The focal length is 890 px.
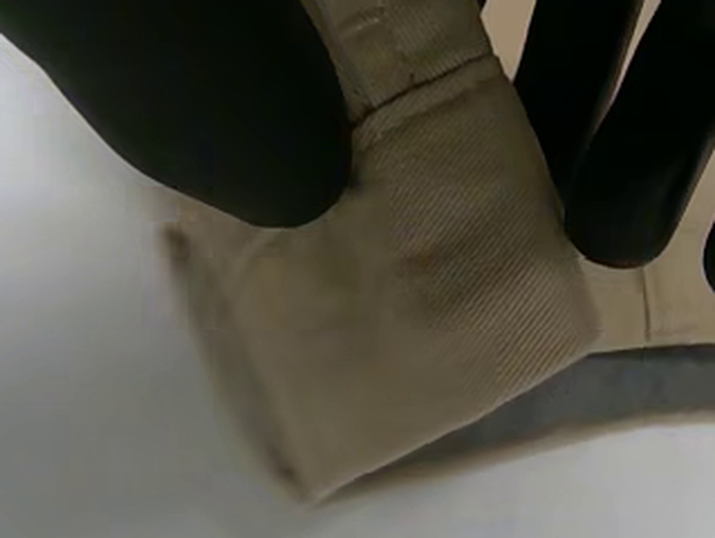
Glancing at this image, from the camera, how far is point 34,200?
0.211 m

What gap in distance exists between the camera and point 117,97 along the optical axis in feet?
0.268

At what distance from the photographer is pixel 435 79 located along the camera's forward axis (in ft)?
0.359

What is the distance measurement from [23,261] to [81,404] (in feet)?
0.112

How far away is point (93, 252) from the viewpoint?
8.37 inches

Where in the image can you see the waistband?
[433,202]

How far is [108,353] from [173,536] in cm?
4.3

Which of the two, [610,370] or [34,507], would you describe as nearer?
[34,507]

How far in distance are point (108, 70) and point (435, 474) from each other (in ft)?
0.555

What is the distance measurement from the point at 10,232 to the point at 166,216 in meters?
0.034

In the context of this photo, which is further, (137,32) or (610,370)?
(610,370)

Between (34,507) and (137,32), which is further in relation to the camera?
(34,507)

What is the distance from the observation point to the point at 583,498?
242 millimetres

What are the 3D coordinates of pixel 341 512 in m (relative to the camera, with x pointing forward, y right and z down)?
(0.215, -0.003, 0.059)

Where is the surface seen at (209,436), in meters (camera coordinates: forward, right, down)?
(0.209, -0.033, 0.038)

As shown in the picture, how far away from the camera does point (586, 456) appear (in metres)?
0.246

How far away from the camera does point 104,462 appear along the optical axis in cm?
19.9

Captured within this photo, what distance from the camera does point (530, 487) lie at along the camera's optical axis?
0.777 ft
